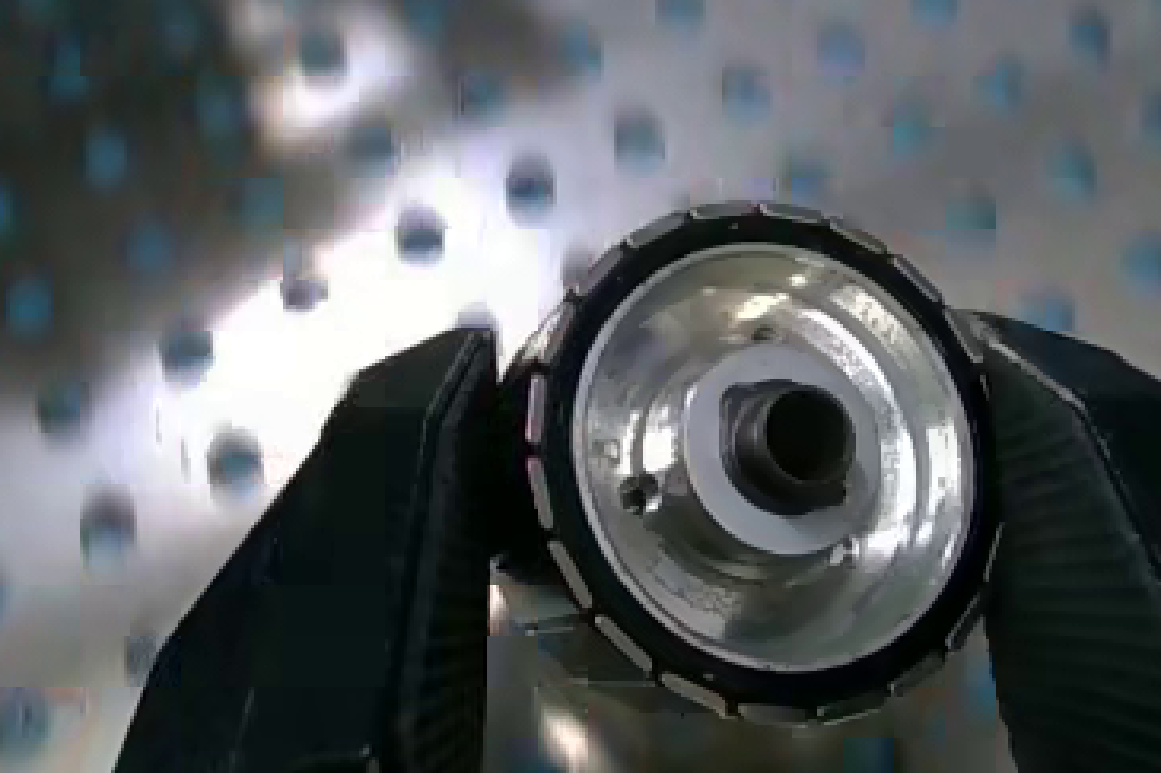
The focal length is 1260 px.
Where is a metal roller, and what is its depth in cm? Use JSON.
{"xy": [764, 462], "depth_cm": 8.8}
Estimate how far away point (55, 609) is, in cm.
13.2
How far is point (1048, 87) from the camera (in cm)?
16.1
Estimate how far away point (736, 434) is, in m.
0.092
